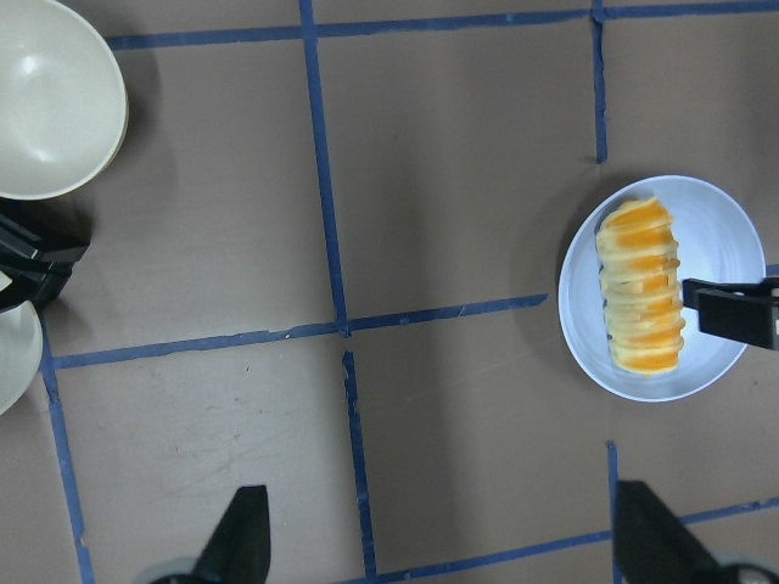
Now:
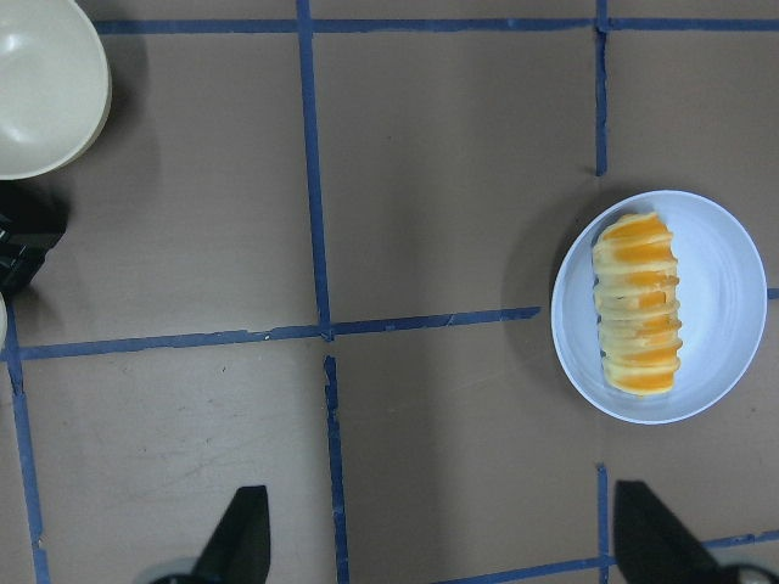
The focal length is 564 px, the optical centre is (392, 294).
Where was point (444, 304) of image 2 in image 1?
[455, 296]
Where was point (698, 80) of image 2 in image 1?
[693, 67]
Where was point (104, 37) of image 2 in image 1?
[116, 53]
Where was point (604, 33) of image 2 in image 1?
[600, 23]
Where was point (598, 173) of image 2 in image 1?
[598, 161]
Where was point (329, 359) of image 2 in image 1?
[347, 354]
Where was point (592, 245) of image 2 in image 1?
[595, 232]
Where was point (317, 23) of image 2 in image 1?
[320, 28]
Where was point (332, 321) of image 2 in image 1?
[349, 318]
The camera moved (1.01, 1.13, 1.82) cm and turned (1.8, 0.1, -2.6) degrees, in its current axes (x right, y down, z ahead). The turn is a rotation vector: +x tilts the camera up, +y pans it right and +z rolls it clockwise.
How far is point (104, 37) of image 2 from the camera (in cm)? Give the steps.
In image 1: (116, 53)
Lens distortion: small
Without the rotation = (116, 53) rotated by (-1.8, -0.1, 2.6) degrees = (129, 61)
Shift in x = 129 - 104 = 25 px
Pixels from centre = 129 - 392 = -263 px
Depth = (focal length · move right - pixels from centre · move ahead) / shift = (564 · 1.01 - (-263) · 1.82) / 25 = (569.64 - (-478.66)) / 25 = 1048.3 / 25 = 41.9 cm
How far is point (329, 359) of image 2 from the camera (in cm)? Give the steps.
In image 1: (347, 354)
Lens distortion: small
Without the rotation = (347, 354) rotated by (-1.8, -0.1, 2.6) degrees = (343, 370)
Shift in x = 343 - 329 = 14 px
Pixels from centre = 343 - 392 = -49 px
Depth = (focal length · move right - pixels from centre · move ahead) / shift = (564 · 1.01 - (-49) · 1.82) / 14 = (569.64 - (-89.18)) / 14 = 658.82 / 14 = 47.1 cm
